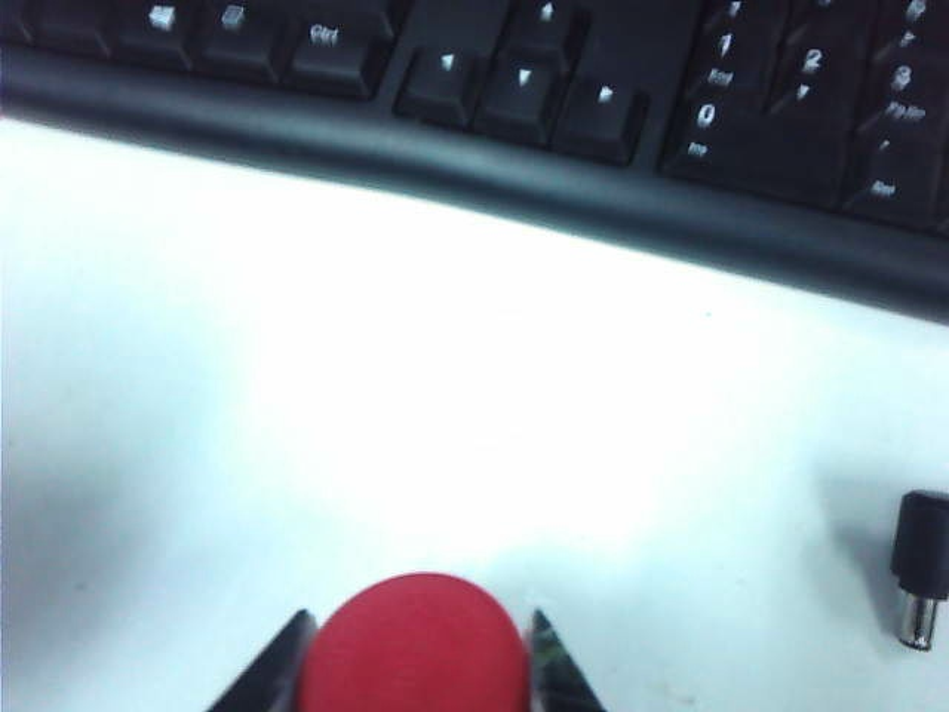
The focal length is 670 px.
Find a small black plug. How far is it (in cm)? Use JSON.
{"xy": [920, 586], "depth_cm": 11.8}
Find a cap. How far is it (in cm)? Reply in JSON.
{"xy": [417, 645], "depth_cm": 9.3}
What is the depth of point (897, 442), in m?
0.14
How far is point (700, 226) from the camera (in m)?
0.15
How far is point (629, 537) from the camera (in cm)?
13.7
